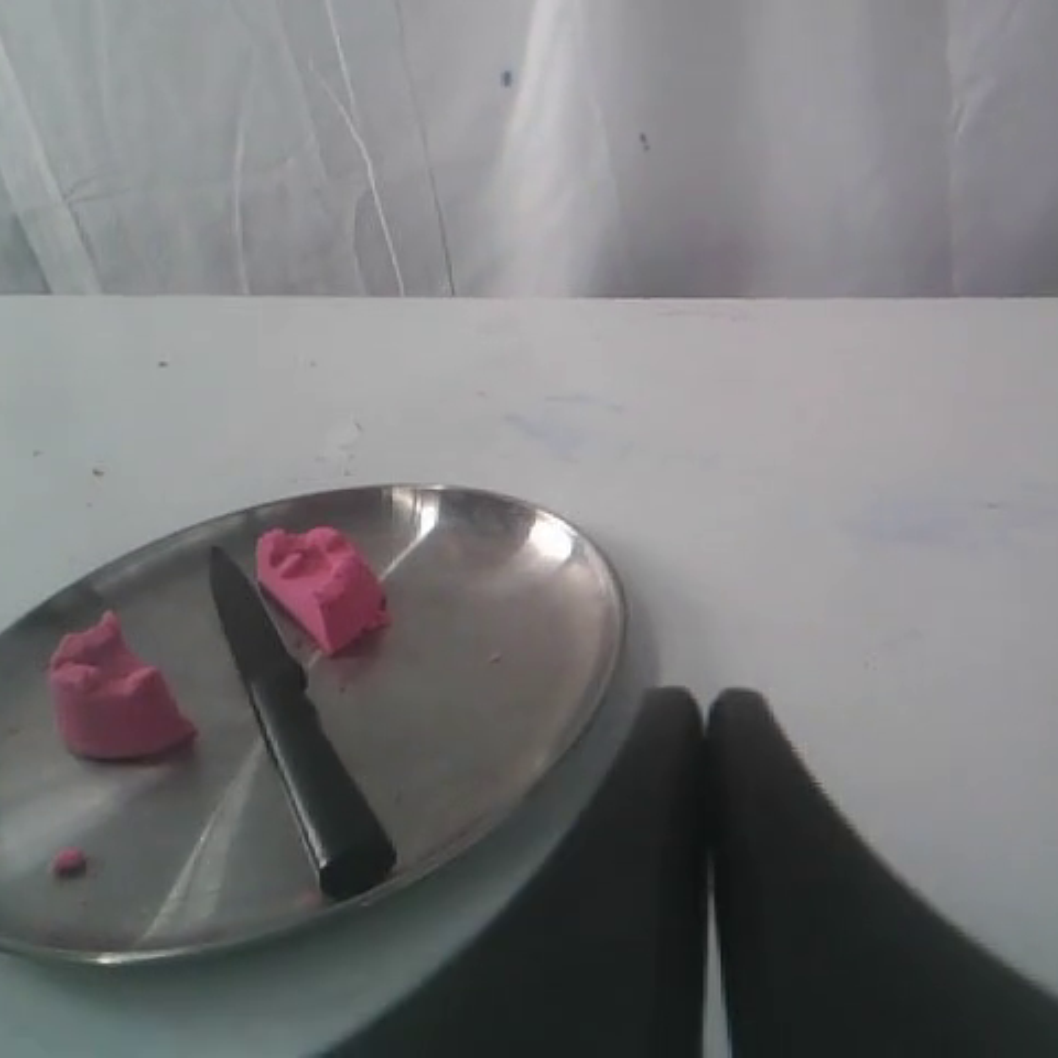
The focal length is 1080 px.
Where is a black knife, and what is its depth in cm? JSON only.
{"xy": [344, 838], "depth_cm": 30.8}
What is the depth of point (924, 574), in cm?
45.3
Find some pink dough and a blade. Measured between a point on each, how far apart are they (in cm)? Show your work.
Pink dough: at (115, 704), depth ≈ 37.6 cm
Blade: at (261, 655), depth ≈ 39.8 cm
Offset in the image plane ≈ 4.3 cm
Depth offset = 39.8 − 37.6 = 2.2 cm
Total distance = √(offset in the image plane² + depth offset²) = √(4.3² + 2.2²) = 4.8 cm
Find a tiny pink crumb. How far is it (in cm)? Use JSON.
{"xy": [71, 860], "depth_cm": 33.9}
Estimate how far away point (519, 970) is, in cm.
6.5
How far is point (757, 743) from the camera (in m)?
0.092
